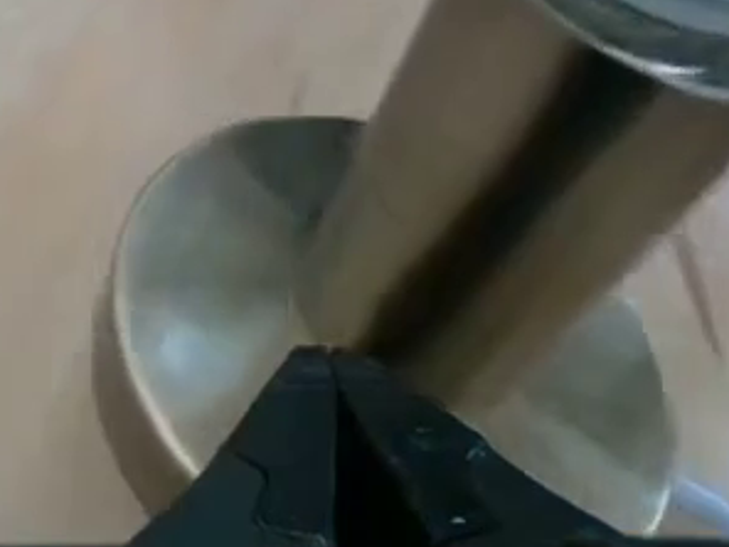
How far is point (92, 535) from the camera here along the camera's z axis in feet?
0.355

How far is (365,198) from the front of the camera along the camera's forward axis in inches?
4.09

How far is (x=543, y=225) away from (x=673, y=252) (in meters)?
0.128

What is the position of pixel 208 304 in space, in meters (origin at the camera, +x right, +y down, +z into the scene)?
(-0.023, 0.004, 0.114)

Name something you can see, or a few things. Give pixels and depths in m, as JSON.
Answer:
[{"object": "metal tube", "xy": [520, 171], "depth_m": 0.088}]

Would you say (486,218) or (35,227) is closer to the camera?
(486,218)

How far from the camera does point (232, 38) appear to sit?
19.4 centimetres

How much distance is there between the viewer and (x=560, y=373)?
133 mm

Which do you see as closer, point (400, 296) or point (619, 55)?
point (619, 55)

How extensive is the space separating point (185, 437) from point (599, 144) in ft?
0.199

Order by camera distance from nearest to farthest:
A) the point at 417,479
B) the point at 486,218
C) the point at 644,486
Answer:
the point at 417,479 → the point at 486,218 → the point at 644,486

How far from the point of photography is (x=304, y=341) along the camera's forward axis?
11.7cm

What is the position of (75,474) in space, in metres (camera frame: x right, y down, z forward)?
(-0.042, 0.029, 0.113)

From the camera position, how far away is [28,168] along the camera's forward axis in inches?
5.64

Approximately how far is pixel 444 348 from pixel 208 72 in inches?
4.14

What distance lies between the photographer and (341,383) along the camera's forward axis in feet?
0.306

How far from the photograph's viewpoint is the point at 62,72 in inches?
6.42

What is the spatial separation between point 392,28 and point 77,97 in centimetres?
9.9
